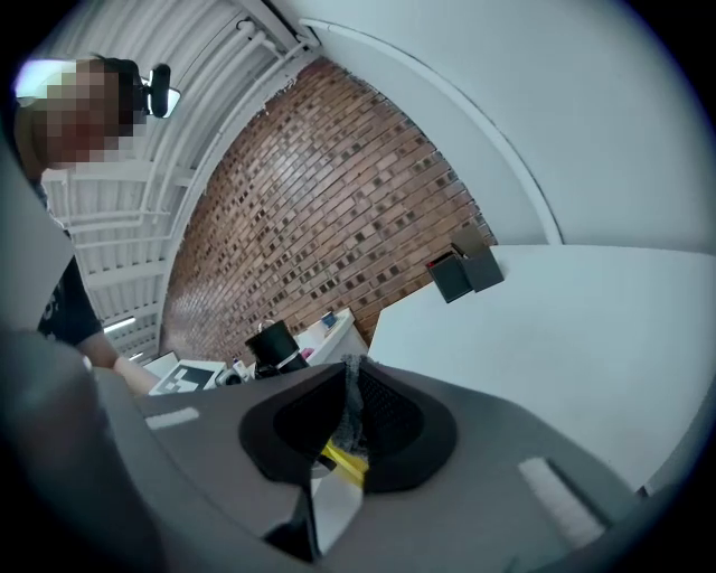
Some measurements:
Prompt: whether the point at (286, 196) is farther from the viewer than the point at (505, 247)
Yes or no?
Response: Yes

Prompt: The thin grey cloth near (354, 397) or the point at (495, 325), farther from camera?
Response: The point at (495, 325)

Prompt: If I'm looking through this camera, how far away is the point at (329, 312)?
Response: Around 89.9 centimeters

Prompt: How far is the point at (297, 218) from where the picture was taken?
Response: Around 92.3 centimeters

Prompt: Say how far the thin grey cloth near (354, 397) is from the point at (266, 259).
Response: Around 114.1 centimeters

Prompt: Estimate how far from the lens the point at (298, 197) is.
Response: Around 89.2 centimeters

Prompt: Find the depth of the point at (266, 259).
Response: Around 104.6 centimeters

Prompt: What is the direct line distance between the point at (495, 325) and the point at (297, 218)?
Response: Around 100.1 centimeters

